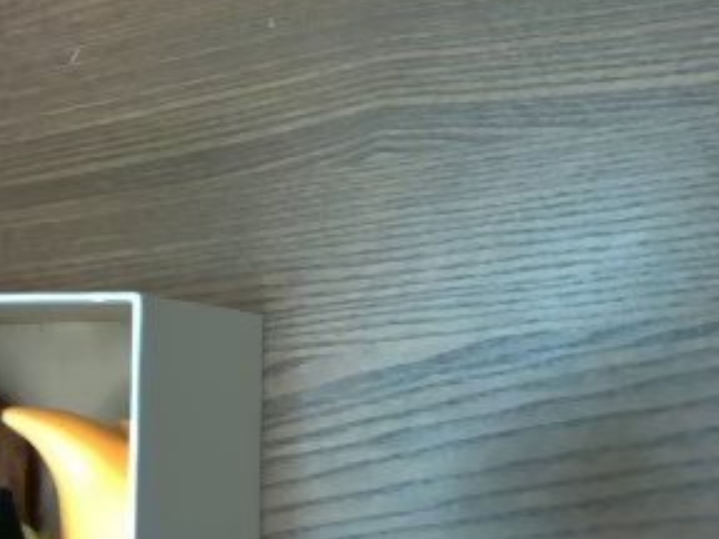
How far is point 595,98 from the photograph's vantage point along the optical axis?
1.061 ft

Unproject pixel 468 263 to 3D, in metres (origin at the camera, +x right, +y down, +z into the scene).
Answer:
(0.044, -0.003, 0.328)

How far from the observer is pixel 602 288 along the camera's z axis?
313mm

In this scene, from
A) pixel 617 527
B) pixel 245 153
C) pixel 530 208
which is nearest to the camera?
pixel 617 527

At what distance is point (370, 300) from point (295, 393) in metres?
0.049

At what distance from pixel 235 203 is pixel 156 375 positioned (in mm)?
119

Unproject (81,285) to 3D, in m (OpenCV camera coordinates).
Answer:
(-0.125, 0.007, 0.370)

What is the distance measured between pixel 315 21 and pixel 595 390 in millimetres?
198

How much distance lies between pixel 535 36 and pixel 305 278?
0.140 m

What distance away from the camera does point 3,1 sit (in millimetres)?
401

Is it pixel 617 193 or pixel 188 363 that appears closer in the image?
pixel 188 363

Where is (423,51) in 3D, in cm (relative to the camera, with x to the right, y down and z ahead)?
(2.8, -9.4, 34.4)

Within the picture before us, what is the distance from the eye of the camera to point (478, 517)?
0.314 m

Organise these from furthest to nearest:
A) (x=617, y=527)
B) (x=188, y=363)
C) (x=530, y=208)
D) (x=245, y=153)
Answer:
1. (x=245, y=153)
2. (x=530, y=208)
3. (x=617, y=527)
4. (x=188, y=363)

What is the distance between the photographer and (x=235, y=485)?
1.019 feet

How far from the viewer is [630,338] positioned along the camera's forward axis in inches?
12.14

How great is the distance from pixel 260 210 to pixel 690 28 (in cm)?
19.3

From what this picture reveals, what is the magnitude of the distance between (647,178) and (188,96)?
0.204 meters

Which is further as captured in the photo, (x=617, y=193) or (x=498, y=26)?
(x=498, y=26)

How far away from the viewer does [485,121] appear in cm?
33.3

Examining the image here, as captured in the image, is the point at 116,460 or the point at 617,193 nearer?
the point at 116,460

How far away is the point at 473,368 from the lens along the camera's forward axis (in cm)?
32.2

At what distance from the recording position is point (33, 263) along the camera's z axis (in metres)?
0.378
